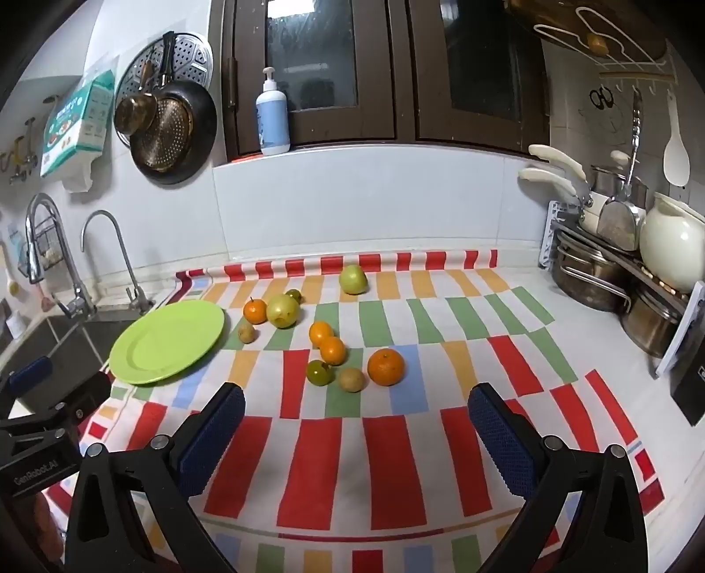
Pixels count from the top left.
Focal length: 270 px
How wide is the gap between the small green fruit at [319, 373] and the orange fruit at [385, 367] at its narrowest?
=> Roughly 4.1 centimetres.
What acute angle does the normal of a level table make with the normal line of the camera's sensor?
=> Roughly 62 degrees.
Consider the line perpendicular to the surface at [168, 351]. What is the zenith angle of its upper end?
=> Roughly 1 degree.
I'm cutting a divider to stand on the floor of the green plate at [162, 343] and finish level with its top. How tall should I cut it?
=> Roughly 1.3 centimetres.
